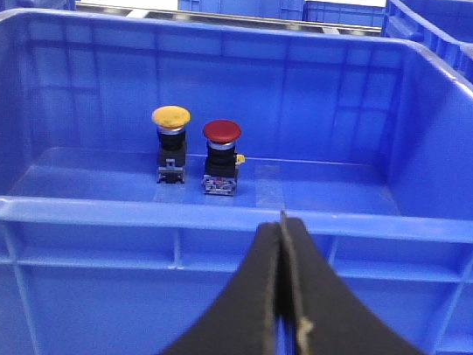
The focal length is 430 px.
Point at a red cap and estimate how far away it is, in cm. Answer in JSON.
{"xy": [218, 131], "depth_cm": 43.1}
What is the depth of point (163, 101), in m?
0.484
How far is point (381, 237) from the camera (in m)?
0.184
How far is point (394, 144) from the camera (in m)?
0.491
